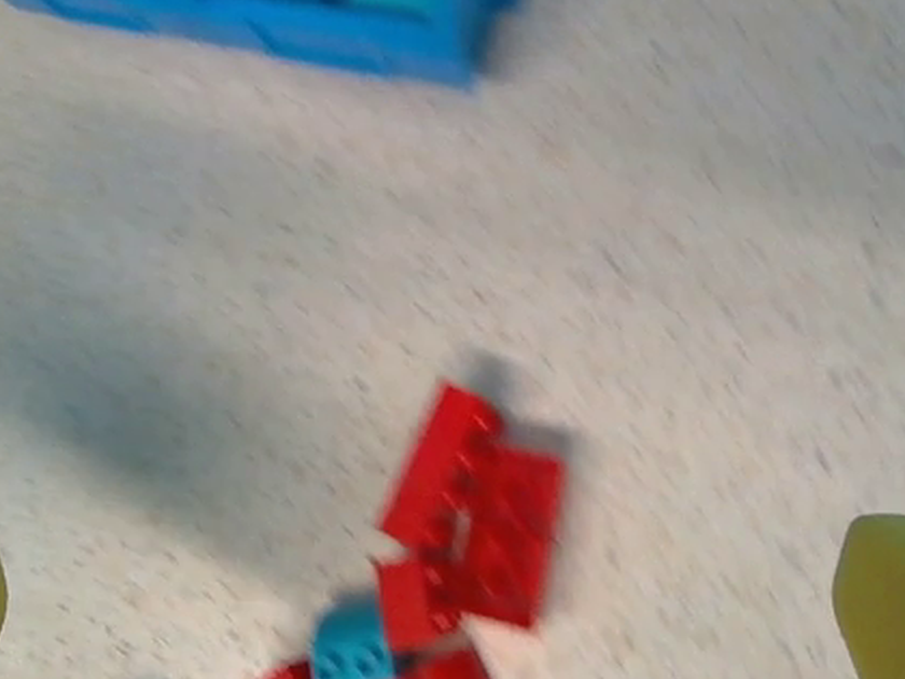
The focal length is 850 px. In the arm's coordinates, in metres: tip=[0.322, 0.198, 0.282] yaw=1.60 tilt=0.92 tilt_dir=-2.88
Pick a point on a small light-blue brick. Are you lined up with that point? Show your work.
Small light-blue brick: at (350, 656)
Where the gripper would land if lowered straight down: (618, 607)
Error right in the image ≈ -0.098 m
Error up in the image ≈ -0.015 m
Image right, in the arm's axes = (cos(yaw), sin(yaw)) = (cos(1.60), sin(1.60)) = (-0.029, 1.000)
Image up, in the arm's axes = (-sin(yaw), cos(yaw)) = (-1.000, -0.029)
Move = error right × image right + error up × image up = -0.098 × (-0.029, 1.000) + (-0.015) × (-1.000, -0.029) = (0.018, -0.098) m
Target = tip + move = (0.322, 0.198) + (0.018, -0.098) = (0.340, 0.100) m
Distance to move = √(0.018² + (-0.098)²) = 0.100 m
Lined up (within 0.02 m)? 0.100 ≥ 0.02, so no
